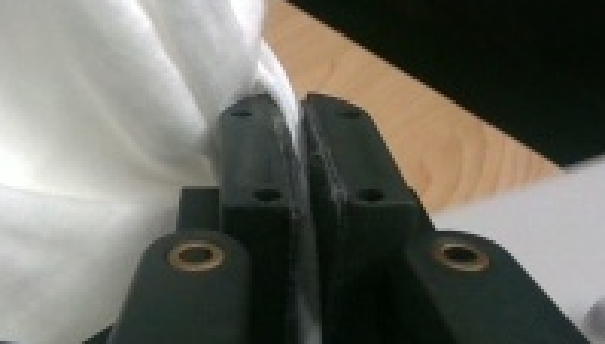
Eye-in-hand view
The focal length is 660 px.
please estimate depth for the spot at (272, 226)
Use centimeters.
Maybe 8 cm.
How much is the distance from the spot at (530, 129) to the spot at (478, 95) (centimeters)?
11 cm or so.
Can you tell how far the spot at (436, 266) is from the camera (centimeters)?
The depth is 7 cm.
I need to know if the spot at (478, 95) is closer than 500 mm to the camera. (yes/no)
No
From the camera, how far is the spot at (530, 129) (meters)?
About 1.24 m.
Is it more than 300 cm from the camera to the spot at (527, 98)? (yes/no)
No
